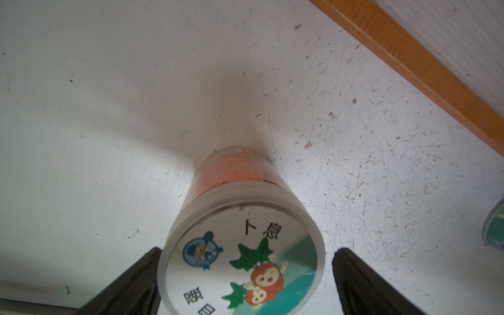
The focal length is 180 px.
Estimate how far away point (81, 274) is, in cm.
16.9
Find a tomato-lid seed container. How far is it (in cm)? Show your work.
Pixel: (242, 260)
Opposite edges: (170, 230), (319, 230)
Span in the image = 319 - 170 = 149 px
Actual span ≈ 6.4 cm
Depth = focal length × actual span / span in the image = 180 × 6.4 / 149 = 7.7 cm
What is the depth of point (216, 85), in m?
0.140
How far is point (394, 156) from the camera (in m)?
0.184
